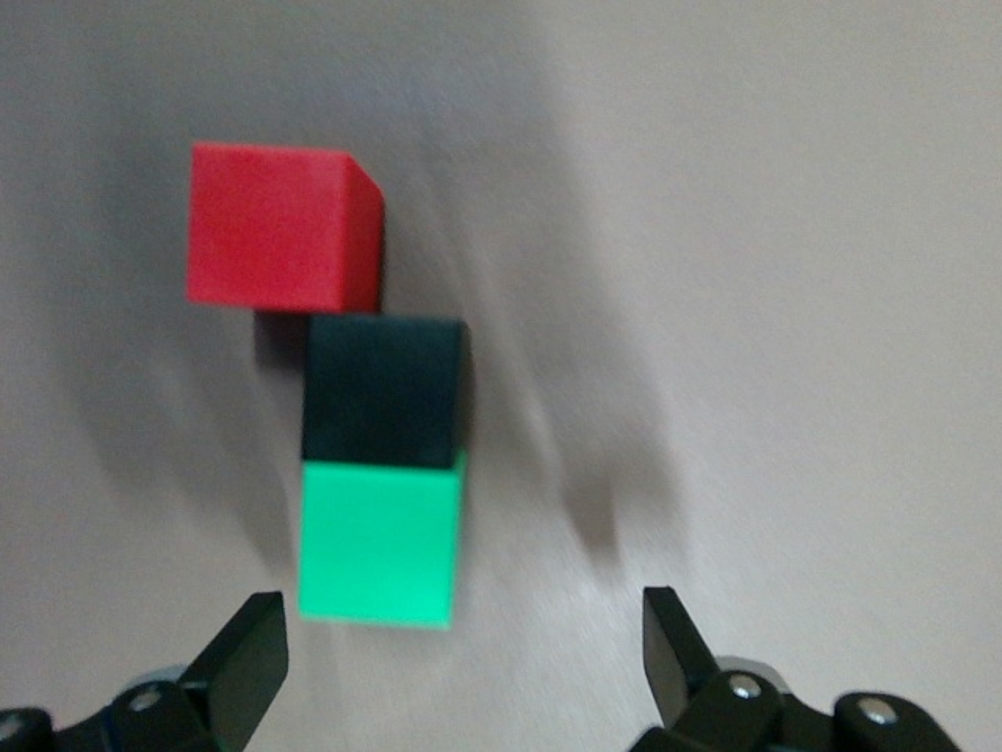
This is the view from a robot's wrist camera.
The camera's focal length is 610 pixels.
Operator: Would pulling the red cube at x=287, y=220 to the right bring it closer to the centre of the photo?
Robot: yes
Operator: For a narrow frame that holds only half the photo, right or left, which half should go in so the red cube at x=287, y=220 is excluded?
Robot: right
